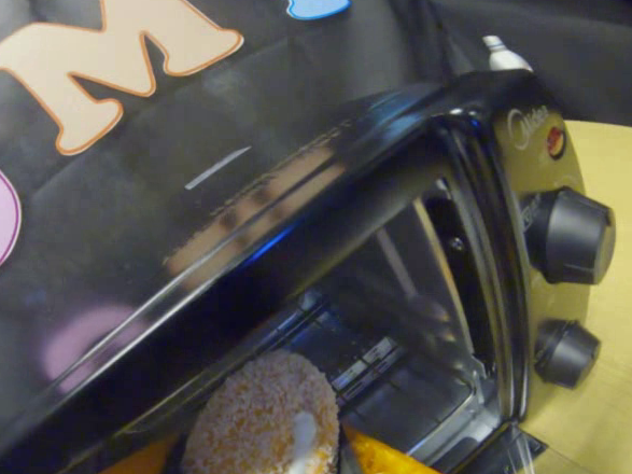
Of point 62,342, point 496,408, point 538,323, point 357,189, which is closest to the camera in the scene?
point 357,189

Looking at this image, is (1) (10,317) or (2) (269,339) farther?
(1) (10,317)

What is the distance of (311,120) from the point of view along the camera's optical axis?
599 millimetres

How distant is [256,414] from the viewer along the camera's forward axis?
0.11 meters

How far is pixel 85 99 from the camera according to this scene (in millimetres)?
425

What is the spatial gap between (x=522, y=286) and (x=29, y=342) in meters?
0.70

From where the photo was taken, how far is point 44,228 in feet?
1.46

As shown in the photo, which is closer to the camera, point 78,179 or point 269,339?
point 269,339

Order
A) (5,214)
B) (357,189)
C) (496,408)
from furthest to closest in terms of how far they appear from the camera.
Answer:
(5,214) > (496,408) > (357,189)

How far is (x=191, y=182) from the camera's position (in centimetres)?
53.6

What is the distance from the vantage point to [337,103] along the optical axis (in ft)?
2.01

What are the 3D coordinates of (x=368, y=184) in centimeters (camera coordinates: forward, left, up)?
(6.7, -1.0, 1.2)

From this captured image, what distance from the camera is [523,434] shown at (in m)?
0.14

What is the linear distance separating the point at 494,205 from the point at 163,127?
20.97 inches

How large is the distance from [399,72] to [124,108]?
1.732ft

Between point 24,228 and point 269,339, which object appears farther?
point 24,228

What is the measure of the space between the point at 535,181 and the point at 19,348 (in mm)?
737

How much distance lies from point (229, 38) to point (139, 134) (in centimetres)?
24.6

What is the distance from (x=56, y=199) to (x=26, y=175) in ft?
0.25

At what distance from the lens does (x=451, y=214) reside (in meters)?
0.09

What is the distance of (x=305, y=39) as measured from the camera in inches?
22.01

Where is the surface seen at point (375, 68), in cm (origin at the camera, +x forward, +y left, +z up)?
(62.9, -13.0, 39.3)

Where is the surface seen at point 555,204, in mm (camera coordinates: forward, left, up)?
(89, -72, 15)
